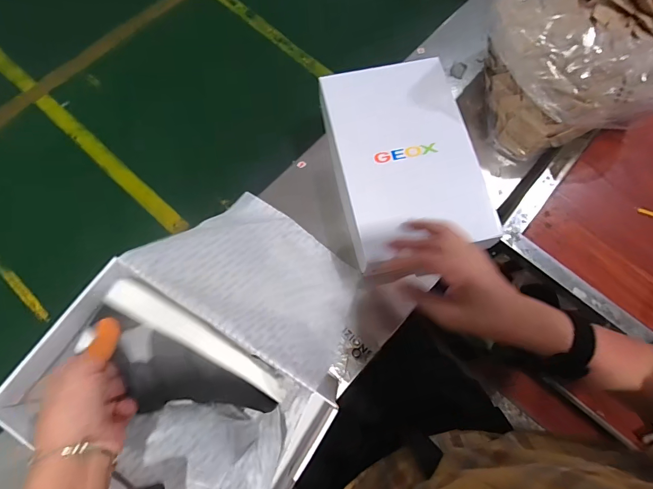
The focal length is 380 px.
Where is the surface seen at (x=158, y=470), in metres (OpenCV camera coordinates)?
(-0.160, 0.217, 0.371)

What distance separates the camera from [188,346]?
0.383 m

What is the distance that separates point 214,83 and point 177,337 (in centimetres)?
66.7

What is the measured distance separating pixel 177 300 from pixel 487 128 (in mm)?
509

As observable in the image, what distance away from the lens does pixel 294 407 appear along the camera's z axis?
466 millimetres

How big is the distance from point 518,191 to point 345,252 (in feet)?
0.865

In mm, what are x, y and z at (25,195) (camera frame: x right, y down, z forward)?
(-436, -72, 574)

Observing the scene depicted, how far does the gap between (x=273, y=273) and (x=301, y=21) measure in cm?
61.3

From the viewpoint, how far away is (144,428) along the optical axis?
0.385 metres

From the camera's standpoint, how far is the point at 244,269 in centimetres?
47.7

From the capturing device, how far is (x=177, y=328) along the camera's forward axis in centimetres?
38.7

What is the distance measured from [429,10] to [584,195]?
46.3 cm

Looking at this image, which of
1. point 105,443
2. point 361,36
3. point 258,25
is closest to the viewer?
point 105,443

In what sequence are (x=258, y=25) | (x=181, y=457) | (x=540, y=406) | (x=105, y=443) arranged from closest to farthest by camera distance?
(x=105, y=443), (x=181, y=457), (x=258, y=25), (x=540, y=406)

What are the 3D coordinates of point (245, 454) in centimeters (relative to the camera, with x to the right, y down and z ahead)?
(-8.2, 21.4, 39.2)

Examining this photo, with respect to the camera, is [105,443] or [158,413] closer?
[105,443]

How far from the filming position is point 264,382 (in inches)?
15.54

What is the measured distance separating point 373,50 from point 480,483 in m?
0.757

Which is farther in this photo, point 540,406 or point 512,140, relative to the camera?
point 540,406

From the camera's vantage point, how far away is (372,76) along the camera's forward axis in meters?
0.543

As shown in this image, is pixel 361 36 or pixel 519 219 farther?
pixel 361 36

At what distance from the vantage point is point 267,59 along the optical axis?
879 millimetres

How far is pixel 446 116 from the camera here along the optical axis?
1.730 feet
